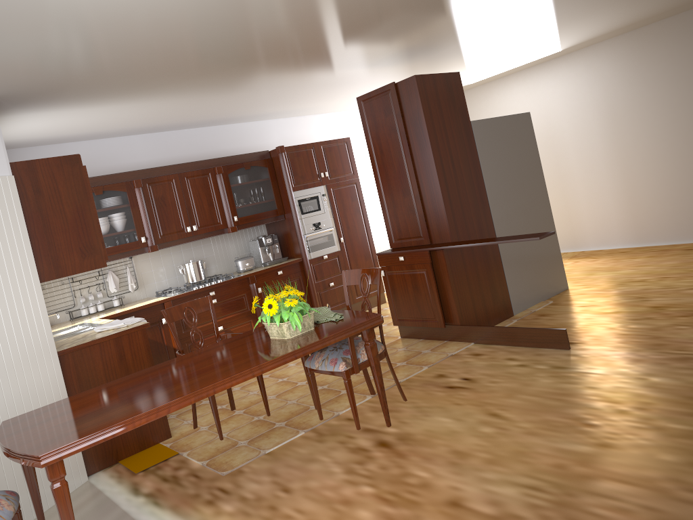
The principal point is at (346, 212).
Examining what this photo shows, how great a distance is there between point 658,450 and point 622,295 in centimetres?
279

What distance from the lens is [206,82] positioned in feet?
15.0

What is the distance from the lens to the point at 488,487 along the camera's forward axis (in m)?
2.59

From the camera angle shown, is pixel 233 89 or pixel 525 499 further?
pixel 233 89

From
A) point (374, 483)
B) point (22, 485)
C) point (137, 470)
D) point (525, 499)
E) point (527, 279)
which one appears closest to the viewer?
point (525, 499)

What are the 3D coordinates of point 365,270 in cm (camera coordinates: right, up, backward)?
(11, -33, -337)

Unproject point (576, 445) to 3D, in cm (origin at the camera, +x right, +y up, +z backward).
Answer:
(107, -108, -278)

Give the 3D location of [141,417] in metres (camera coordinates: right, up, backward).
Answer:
(-0.75, -0.75, -2.18)

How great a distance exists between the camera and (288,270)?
6358 millimetres

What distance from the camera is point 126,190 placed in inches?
217

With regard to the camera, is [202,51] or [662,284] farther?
[662,284]

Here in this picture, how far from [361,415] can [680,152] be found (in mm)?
4937

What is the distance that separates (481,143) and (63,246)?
11.2 ft

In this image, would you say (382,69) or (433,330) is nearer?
(433,330)

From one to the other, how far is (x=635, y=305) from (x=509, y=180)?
1.48m

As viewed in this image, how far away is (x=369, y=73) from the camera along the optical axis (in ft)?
18.7

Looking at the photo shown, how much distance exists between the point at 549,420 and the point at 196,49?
2.93 metres

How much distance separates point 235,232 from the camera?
6672 millimetres

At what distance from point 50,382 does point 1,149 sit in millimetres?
1446

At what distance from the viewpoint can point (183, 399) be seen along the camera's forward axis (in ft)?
7.50

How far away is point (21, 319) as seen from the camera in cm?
353

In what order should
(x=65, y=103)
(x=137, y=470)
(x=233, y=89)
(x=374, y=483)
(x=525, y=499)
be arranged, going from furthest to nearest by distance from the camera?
(x=233, y=89), (x=65, y=103), (x=137, y=470), (x=374, y=483), (x=525, y=499)

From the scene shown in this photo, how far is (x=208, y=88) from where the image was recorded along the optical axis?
4.79m
